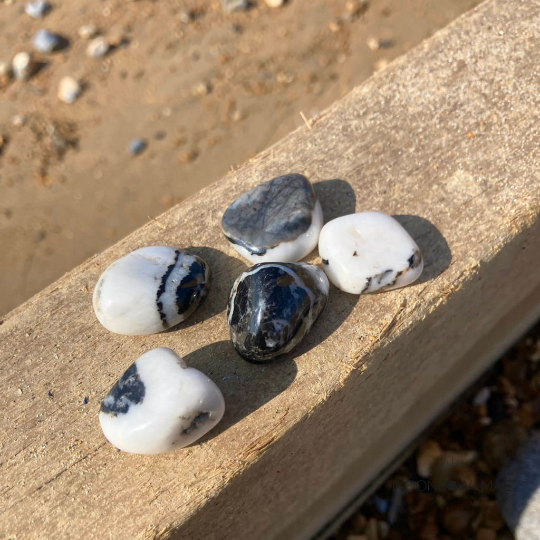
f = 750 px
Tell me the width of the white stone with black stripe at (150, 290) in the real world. 0.7 inches.
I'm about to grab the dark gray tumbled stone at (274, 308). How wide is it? 0.7 inches.
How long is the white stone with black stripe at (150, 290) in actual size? 1.0 inches.
